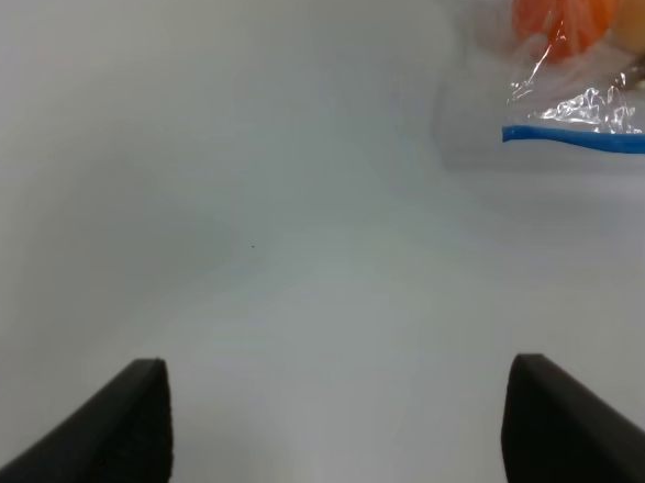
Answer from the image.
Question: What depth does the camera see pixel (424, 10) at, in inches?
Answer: 22.5

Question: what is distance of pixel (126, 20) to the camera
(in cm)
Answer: 54.8

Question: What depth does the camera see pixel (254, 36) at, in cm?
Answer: 54.2

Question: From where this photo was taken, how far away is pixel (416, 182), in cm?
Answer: 46.1

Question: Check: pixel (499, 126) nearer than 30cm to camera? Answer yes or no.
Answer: No.

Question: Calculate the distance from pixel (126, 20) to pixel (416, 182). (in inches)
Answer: 10.9

